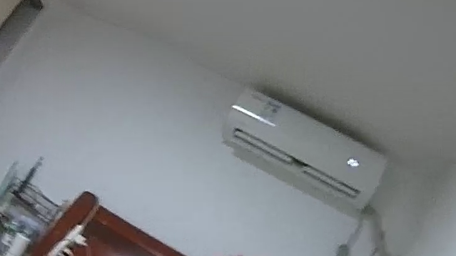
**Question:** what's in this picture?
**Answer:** a tilted, slightly blurry view of a room with a white air conditioner high on a pale wall, a reddish-brown wooden piece at the bottom, and some clutter in the lower left corner.

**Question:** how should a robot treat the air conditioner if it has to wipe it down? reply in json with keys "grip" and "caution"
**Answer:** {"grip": "don't grab or pull it, just wipe the front cover lightly with a soft cloth", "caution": "make sure it's switched off and keep clear of the vent slats and the pipe"}

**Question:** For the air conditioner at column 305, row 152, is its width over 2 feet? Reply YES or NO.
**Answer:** NO

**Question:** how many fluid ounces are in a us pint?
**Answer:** there are 16 us fluid ounces in a us pint.

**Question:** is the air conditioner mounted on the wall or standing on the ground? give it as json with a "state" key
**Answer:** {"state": "mounted on the wall"}

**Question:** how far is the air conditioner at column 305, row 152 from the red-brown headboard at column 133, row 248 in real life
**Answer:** 3.2 feet

